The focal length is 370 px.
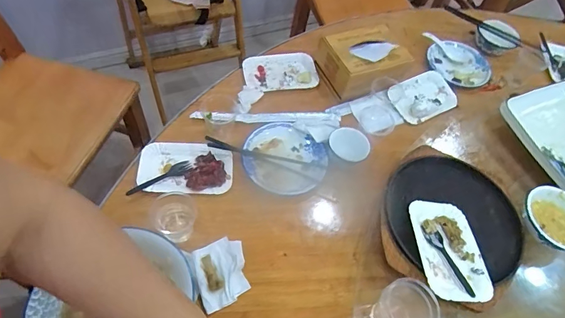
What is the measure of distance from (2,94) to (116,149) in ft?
1.254

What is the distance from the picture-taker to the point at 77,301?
1.098 ft

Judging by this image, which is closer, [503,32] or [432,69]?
[432,69]

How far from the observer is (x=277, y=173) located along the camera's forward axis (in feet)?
2.197

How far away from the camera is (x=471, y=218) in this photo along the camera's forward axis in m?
0.597

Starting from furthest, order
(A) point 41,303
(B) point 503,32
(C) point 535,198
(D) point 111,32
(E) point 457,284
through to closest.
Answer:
1. (D) point 111,32
2. (B) point 503,32
3. (C) point 535,198
4. (E) point 457,284
5. (A) point 41,303

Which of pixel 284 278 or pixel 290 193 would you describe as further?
pixel 290 193

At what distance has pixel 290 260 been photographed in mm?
589

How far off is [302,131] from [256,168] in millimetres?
112

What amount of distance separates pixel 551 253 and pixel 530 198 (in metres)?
0.100

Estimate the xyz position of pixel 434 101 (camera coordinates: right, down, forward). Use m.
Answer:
(0.327, -0.125, 0.801)

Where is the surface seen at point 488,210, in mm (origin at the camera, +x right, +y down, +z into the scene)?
(334, 84, 602)

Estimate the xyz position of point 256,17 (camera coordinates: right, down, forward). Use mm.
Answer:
(-122, -667, 1746)

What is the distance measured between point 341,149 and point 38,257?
19.12 inches

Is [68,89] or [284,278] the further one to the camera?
[68,89]

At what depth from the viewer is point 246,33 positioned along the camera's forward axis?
5.862 ft

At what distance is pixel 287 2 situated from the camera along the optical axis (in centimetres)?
172.4

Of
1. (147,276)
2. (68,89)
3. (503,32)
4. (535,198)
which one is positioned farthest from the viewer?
(68,89)

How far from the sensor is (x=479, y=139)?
0.726 metres

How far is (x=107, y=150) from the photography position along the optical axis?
1.317 meters

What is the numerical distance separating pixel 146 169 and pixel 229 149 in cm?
14.4

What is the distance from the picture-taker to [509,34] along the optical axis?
89.5 centimetres

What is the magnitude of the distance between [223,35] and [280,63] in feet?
3.405
